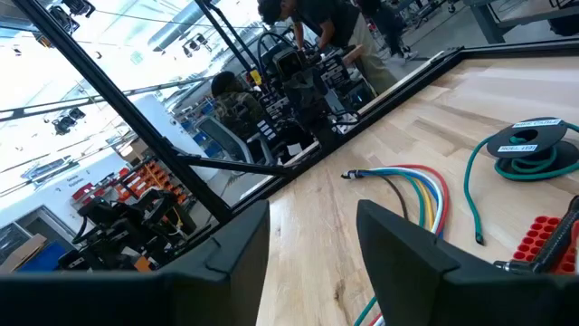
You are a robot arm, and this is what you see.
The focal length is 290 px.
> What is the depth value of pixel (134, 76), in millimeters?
4484 mm
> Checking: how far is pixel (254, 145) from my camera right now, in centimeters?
240.2 cm
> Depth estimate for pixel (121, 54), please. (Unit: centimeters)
427.4 cm
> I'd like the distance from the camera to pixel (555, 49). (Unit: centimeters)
44.5 cm
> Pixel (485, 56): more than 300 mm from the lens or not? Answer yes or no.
yes
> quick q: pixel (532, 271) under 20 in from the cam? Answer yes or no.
yes
